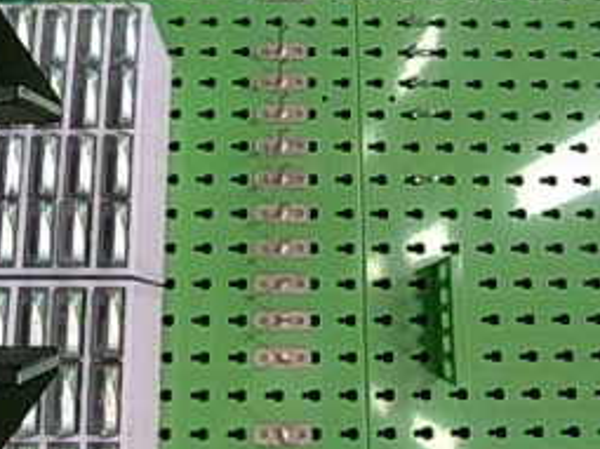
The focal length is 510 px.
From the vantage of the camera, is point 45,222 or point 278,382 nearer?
point 45,222

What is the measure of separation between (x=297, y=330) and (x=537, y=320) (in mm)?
333

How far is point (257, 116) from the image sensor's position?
0.75 meters

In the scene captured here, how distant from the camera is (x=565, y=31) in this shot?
2.628 feet

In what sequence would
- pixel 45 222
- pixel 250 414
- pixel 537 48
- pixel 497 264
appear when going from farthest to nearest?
pixel 537 48 → pixel 497 264 → pixel 250 414 → pixel 45 222

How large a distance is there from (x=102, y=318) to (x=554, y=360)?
591mm

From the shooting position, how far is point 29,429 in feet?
1.66

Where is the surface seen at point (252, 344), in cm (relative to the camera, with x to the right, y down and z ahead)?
(-6.5, 16.4, 68.9)

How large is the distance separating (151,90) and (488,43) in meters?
0.51

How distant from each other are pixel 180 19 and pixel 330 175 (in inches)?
13.42

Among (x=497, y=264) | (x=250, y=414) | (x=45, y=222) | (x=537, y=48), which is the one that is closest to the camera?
(x=45, y=222)

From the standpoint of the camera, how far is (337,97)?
764 mm

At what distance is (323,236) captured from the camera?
2.371ft

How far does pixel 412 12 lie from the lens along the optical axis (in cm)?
79.5

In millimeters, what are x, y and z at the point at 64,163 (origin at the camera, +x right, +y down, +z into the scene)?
(-267, -69, 565)

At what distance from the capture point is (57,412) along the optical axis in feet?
1.67

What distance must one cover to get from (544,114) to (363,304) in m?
0.40

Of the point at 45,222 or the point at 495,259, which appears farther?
the point at 495,259

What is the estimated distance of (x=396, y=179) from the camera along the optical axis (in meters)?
0.74

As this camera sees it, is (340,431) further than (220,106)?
No

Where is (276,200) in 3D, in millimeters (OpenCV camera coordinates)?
(-35, -33, 729)

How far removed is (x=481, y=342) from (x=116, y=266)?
1.607ft

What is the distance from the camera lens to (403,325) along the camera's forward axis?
2.308ft
